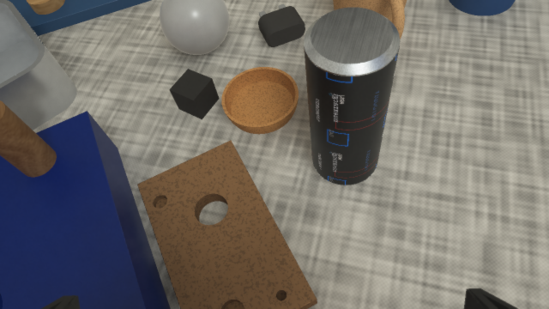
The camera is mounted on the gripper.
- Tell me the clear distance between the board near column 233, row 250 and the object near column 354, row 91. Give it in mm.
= 50
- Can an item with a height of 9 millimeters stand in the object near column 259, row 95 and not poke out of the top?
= yes
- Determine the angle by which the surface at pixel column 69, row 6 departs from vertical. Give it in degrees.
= 90
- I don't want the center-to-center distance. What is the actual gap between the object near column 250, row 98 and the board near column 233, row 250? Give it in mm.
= 16
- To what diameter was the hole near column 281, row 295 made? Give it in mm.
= 7
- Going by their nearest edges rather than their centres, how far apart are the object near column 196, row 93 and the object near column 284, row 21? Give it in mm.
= 76
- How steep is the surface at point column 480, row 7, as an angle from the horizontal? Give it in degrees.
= 82
